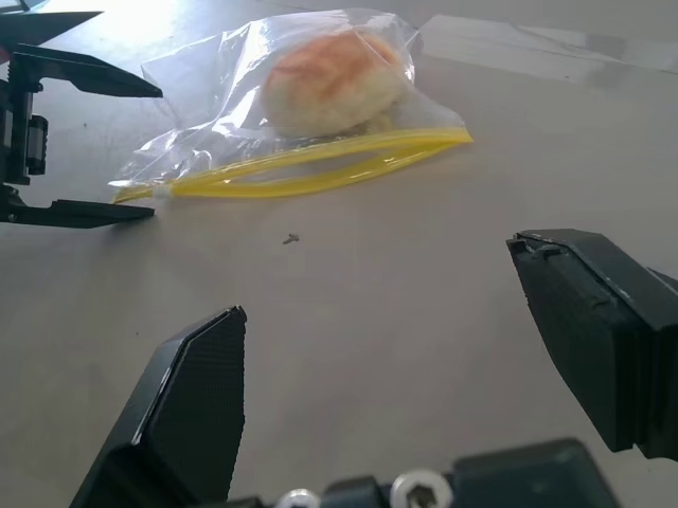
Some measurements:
The difference in camera distance, pixel (542, 29) minus pixel (560, 235), is 20.1 centimeters.
A straight line from pixel (153, 89) to pixel (204, 165) would be 5.8 centimeters long.
Of pixel (153, 89) and pixel (341, 174), the one with the larger depth is pixel (153, 89).
Measured in 3D, the distance from pixel (389, 32) to pixel (542, 29) is 11.4 centimeters.
Of pixel (204, 165) and pixel (339, 465), the camera is farther from pixel (204, 165).
The range from the camera to pixel (389, 32) is 25.1 centimeters.
